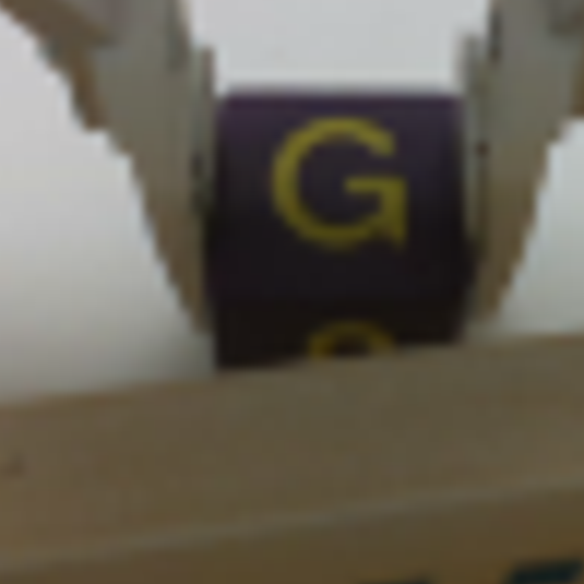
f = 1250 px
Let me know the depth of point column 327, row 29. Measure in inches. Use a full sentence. In camera coordinates, point column 327, row 29 has a depth of 8.9 inches.
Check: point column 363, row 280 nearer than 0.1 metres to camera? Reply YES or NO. NO
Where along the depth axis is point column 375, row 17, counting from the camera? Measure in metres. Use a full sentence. Relative to the camera, point column 375, row 17 sits at a depth of 0.227 metres.
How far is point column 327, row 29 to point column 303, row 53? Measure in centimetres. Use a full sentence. The actual distance between point column 327, row 29 and point column 303, row 53 is close to 0.7 centimetres.
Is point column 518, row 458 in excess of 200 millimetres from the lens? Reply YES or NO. NO
